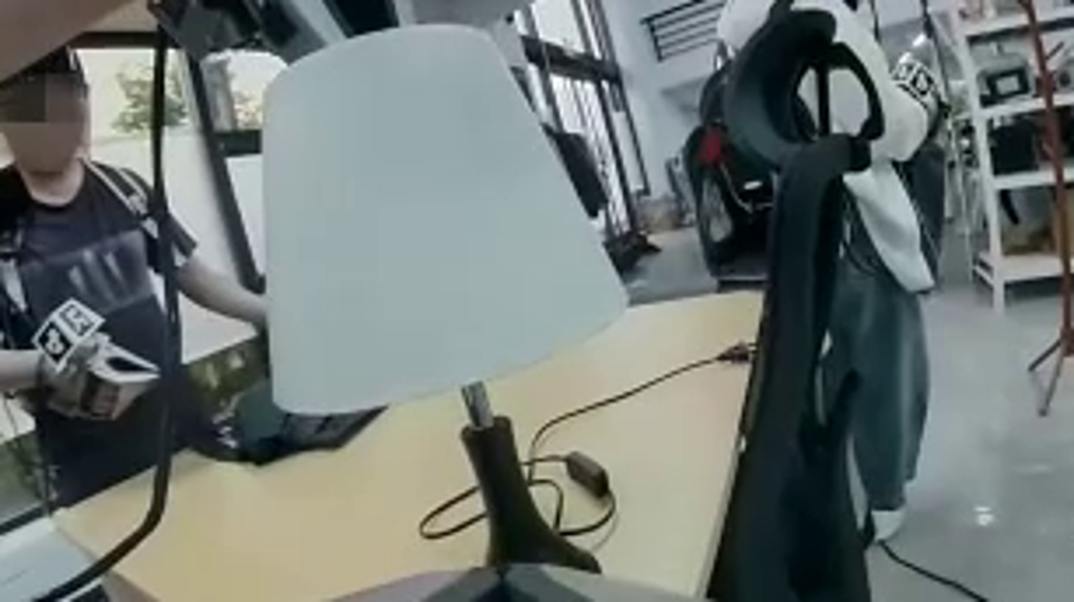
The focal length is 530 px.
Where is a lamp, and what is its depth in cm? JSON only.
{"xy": [432, 250], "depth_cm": 22.1}
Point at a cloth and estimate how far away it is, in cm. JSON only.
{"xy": [883, 201], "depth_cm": 84.2}
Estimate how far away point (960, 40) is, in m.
1.986
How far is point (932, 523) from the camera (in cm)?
111.6
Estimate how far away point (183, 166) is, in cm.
251.3
